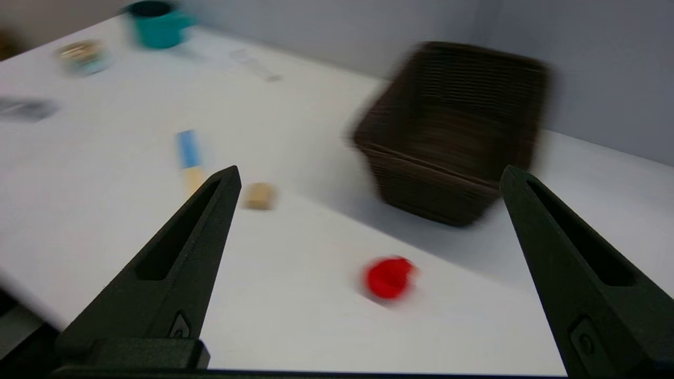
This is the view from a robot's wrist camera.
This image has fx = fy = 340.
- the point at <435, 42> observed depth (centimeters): 52.2
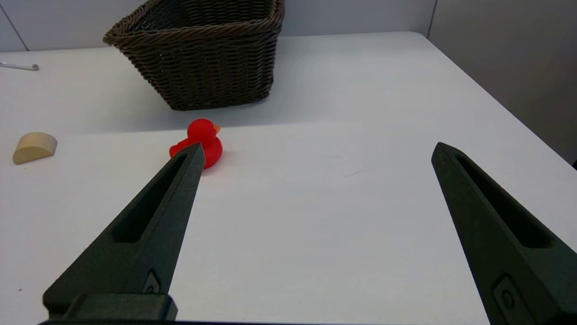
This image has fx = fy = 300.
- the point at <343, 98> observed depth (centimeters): 38.6
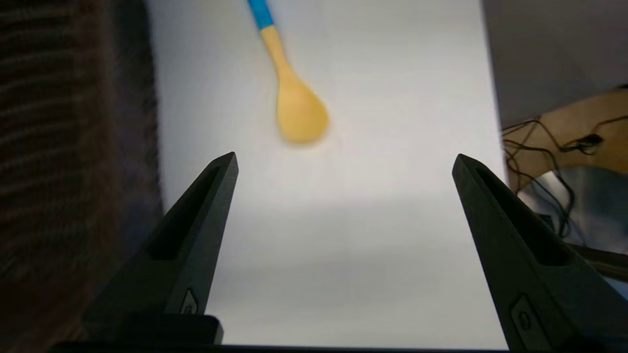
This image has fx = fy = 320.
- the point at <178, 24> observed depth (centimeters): 29.1
